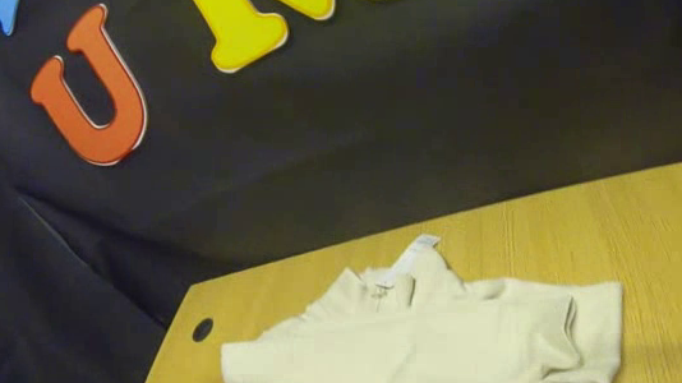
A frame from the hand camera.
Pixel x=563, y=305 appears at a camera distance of 33.2 centimetres.
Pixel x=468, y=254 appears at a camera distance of 49.9 centimetres.
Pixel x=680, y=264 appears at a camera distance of 31.0 centimetres.
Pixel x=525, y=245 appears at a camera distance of 45.8 centimetres.
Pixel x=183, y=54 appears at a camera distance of 49.8 centimetres.
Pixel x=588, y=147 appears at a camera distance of 44.6 centimetres.
